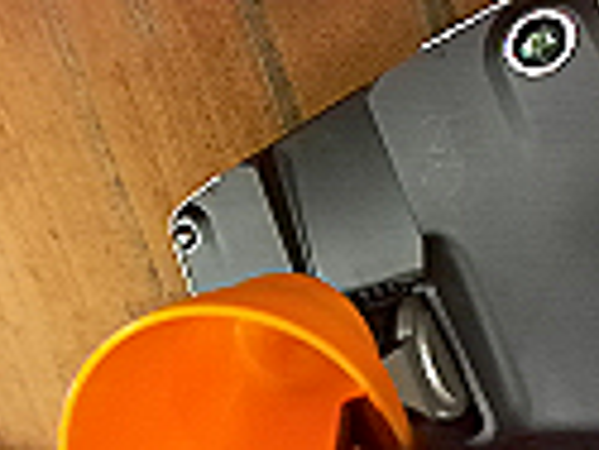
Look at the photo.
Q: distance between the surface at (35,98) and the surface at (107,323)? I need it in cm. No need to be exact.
The surface at (107,323) lies at a distance from the surface at (35,98) of about 74 cm.
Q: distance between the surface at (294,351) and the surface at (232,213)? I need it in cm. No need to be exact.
The surface at (232,213) lies at a distance from the surface at (294,351) of about 49 cm.
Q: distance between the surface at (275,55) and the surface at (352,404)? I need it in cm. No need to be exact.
The surface at (352,404) lies at a distance from the surface at (275,55) of about 81 cm.
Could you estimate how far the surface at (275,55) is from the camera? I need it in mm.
In this image, the depth of the surface at (275,55) is roughly 841 mm.
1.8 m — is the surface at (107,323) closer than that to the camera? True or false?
True
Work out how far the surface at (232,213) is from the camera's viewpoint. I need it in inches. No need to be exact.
The surface at (232,213) lies at roughly 25 in from the camera.
